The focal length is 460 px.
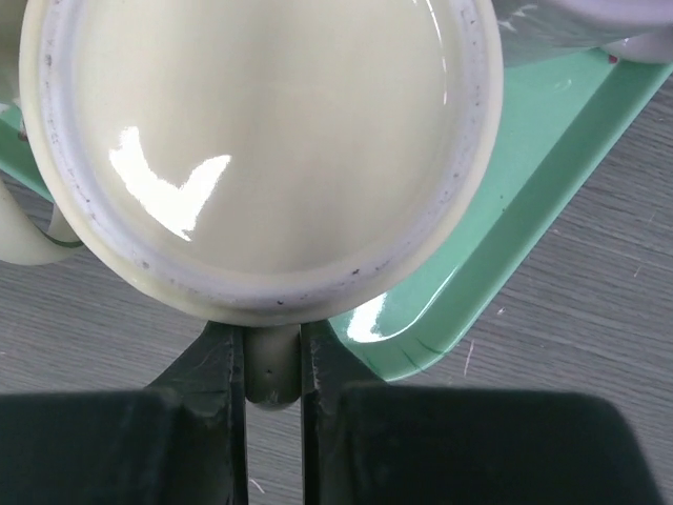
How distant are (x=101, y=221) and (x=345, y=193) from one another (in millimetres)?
55

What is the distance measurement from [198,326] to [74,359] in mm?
56

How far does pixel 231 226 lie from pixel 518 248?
0.127 m

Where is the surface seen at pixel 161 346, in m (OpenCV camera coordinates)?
(-0.076, 0.041, 0.190)

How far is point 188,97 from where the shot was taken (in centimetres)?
9.7

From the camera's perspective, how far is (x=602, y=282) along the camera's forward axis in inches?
8.43

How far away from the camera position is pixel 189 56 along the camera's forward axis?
0.095 meters

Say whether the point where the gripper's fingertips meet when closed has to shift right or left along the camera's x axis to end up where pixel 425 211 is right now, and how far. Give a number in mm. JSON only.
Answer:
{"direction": "right", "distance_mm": 39}

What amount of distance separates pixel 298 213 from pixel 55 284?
5.30 inches

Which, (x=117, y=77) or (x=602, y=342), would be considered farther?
(x=602, y=342)

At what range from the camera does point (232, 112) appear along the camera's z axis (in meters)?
0.098

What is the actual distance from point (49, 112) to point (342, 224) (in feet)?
0.221

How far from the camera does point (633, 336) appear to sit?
0.221 m

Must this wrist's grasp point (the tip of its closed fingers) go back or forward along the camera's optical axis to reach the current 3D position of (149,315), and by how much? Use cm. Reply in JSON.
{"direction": "forward", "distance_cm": 3.9}

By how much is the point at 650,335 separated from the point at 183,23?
23.3cm

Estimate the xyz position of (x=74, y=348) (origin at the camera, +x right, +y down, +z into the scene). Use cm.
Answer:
(-11.3, 4.2, 18.4)

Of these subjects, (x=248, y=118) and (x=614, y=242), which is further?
(x=614, y=242)

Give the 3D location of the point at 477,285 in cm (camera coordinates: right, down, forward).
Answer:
(5.6, 1.3, 19.0)

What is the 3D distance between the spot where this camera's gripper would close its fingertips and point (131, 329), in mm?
80

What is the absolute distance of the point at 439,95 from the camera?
10.3cm

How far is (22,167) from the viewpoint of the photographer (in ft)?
0.519

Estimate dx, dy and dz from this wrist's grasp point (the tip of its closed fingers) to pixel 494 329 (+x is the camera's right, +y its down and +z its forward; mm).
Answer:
(89, 15, 63)

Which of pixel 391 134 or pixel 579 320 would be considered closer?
pixel 391 134

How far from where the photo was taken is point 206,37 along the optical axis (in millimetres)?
95

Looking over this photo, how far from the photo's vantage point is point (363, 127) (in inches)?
4.03
